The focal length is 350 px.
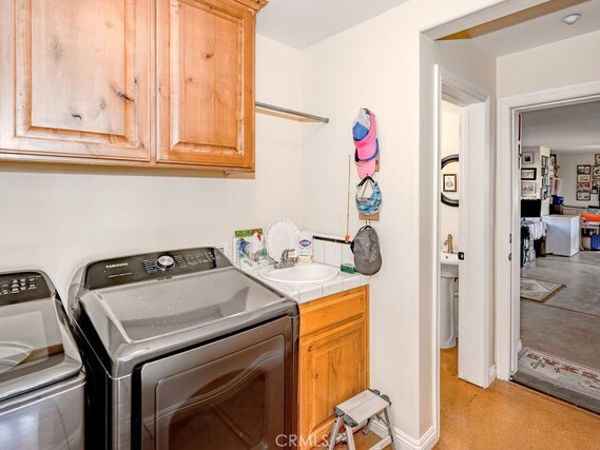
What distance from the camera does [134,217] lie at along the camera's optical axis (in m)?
1.70

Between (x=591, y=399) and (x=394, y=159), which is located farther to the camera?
(x=591, y=399)

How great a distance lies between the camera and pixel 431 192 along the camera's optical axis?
6.12ft

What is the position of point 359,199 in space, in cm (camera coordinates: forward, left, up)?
(197, -34, 14)

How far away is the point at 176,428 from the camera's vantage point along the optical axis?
3.38 ft

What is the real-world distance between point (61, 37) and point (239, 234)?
47.9 inches

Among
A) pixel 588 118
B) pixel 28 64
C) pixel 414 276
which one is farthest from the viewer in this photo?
pixel 588 118

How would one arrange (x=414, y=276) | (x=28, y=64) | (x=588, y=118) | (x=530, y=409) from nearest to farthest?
1. (x=28, y=64)
2. (x=414, y=276)
3. (x=530, y=409)
4. (x=588, y=118)

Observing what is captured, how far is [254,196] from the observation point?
85.6 inches

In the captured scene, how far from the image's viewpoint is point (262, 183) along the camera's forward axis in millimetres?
2210

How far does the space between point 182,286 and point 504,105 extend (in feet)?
8.03

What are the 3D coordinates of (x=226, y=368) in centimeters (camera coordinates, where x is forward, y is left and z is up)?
(112, 24, -46)

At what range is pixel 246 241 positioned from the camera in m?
2.11

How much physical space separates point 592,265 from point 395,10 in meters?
7.19

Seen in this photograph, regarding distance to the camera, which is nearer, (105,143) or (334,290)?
(105,143)

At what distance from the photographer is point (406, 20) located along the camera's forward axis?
177 cm

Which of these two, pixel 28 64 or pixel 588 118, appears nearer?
pixel 28 64

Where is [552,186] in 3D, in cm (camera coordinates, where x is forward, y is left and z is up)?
(856, -632, 98)

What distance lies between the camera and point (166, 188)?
1.80 metres

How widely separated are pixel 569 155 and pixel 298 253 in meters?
10.0

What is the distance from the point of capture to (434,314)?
1.90m

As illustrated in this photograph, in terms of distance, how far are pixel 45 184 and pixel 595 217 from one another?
1034cm

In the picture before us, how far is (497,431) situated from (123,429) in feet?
6.73
